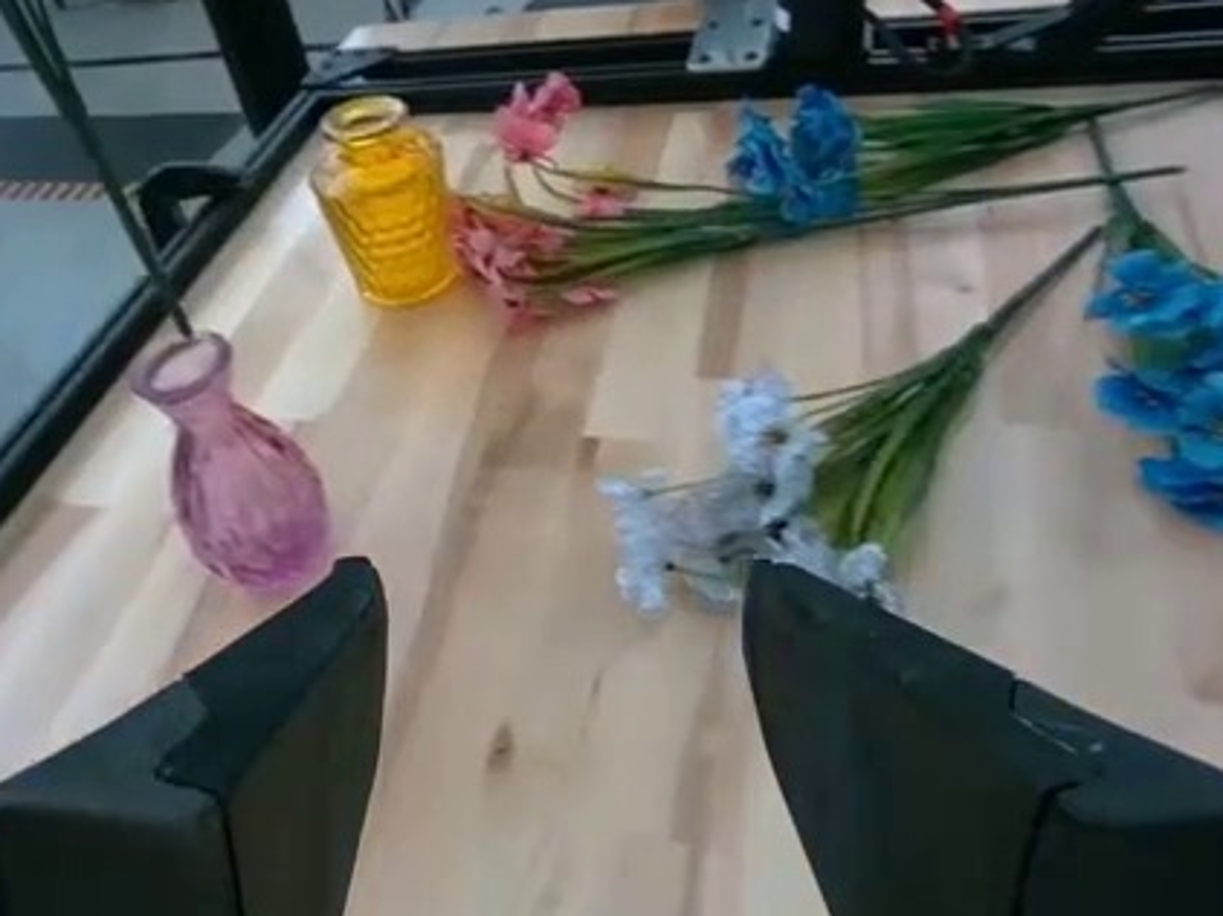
Question: Should a centred tool travel away from or towards the right side of the frame to grab the pink vase located at 247,482?
Answer: Away from.

Question: Pulling a blind down over this picture from the top, which disappears first: the pink vase located at 247,482 or the yellow vase located at 381,189?
Answer: The yellow vase.

Question: If the photo were rotated a quarter turn clockwise, would the pink vase located at 247,482 end up nearer the top or bottom?
Answer: Top.

Question: Would turning the camera right swing it toward or away from the yellow vase located at 381,189?
Answer: Away from.

